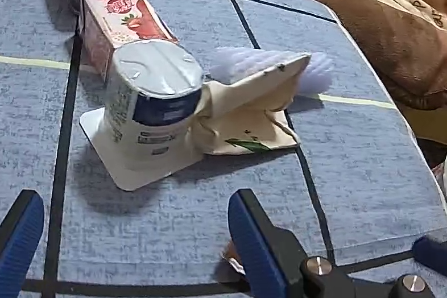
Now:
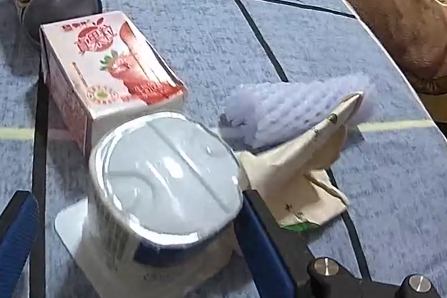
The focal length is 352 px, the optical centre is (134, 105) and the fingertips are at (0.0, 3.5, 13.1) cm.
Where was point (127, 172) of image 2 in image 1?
[134, 61]
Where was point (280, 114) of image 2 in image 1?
[246, 64]
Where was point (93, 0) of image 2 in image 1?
out of view
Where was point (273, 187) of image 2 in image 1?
[229, 102]
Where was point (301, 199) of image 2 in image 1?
[259, 130]
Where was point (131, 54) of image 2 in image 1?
[143, 18]
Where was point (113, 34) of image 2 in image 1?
[132, 4]
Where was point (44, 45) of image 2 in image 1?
[83, 7]
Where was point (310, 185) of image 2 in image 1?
[269, 123]
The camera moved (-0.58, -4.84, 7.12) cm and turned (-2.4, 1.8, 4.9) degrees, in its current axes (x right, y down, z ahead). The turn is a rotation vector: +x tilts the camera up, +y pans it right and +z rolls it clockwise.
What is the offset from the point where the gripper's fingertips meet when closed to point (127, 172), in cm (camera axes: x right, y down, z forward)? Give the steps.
Same point in image 1: (134, 61)
Lens distortion: small
Without the rotation = (134, 61) rotated by (2.4, -1.8, -4.9) degrees = (118, 47)
Shift in y = 47 - 172 = -125 px
Pixels from centre = 47 - 105 = -58 px
Depth = (focal length * move down - pixels from centre * move ahead) / shift = (352 * (-4.84) - (-58) * 7.12) / (-125) = (-1703.68 - (-412.96)) / (-125) = -1290.72 / (-125) = 10.3 cm
Right of the camera = (x - centre x) * depth / focal length = (127 - 134) * 10.3 / 352 = -0.2 cm
Down from the camera = (y - centre y) * depth / focal length = (172 - 105) * 10.3 / 352 = 2.0 cm
From the fingertips = (right, down, depth) - fingertips = (-0.2, 2.0, 10.3) - (0.0, 3.5, 13.1) = (-0.2, -1.5, -2.8) cm
Is that point where the fingertips would close? no
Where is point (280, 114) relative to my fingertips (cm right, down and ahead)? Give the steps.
Same point in image 1: (246, 64)
Lens distortion: large, but it mostly cancels out here
Without the rotation = (246, 64) rotated by (2.4, -1.8, -4.9) degrees = (230, 40)
Shift in y = 40 - 114 = -74 px
Pixels from centre = 40 - 105 = -65 px
Depth = (focal length * move down - pixels from centre * move ahead) / shift = (352 * (-4.84) - (-65) * 7.12) / (-74) = (-1703.68 - (-462.8)) / (-74) = -1240.88 / (-74) = 16.8 cm
Right of the camera ≈ 7.4 cm
Down from the camera ≈ 0.4 cm
From the fingertips = (right, down, depth) - fingertips = (7.4, 0.4, 16.8) - (0.0, 3.5, 13.1) = (7.4, -3.1, 3.7) cm
Is that point where the fingertips would close? no
